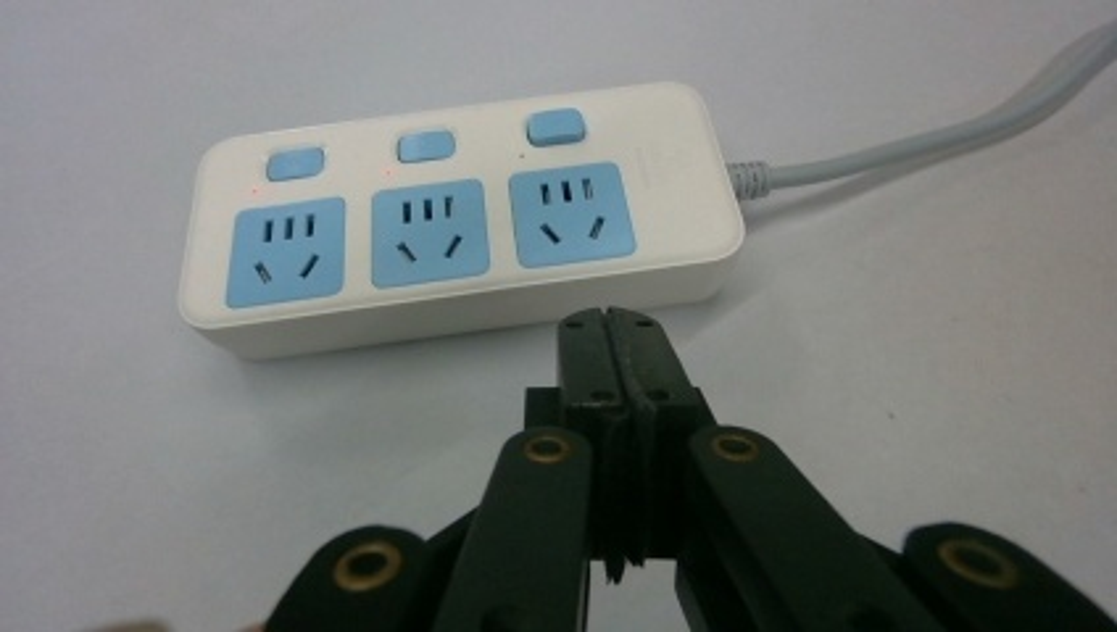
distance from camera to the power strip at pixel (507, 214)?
17.0 centimetres
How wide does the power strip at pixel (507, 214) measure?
7.3 centimetres
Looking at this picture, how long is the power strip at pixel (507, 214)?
16.2 centimetres
